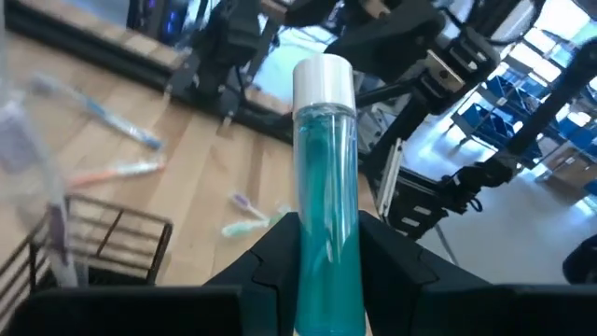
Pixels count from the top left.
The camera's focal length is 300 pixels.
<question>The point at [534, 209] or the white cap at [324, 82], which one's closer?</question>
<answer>The white cap at [324, 82].</answer>
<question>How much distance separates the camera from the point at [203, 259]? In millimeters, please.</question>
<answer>329mm.</answer>
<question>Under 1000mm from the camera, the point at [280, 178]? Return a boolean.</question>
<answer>True</answer>
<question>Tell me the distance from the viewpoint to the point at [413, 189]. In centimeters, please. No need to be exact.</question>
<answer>67cm.</answer>
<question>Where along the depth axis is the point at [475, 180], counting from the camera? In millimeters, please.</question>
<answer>665mm.</answer>
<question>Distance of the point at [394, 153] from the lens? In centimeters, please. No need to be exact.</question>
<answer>59cm.</answer>
